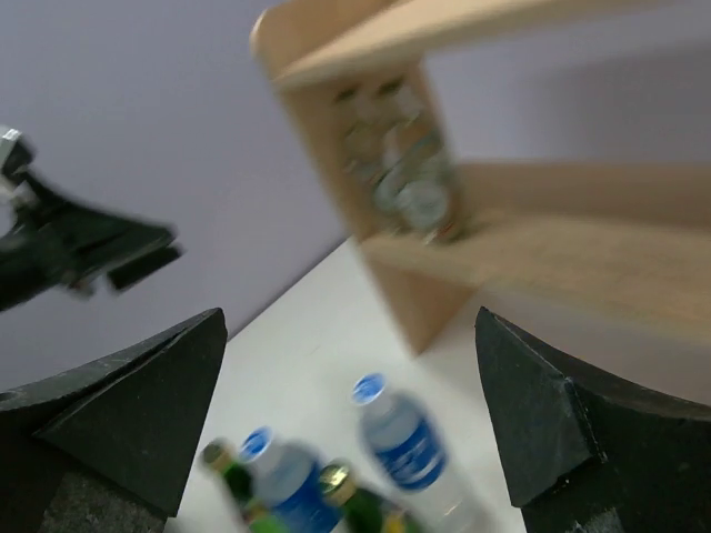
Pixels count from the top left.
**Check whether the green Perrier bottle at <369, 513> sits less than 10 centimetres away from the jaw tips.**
nope

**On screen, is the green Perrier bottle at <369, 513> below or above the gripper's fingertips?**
below

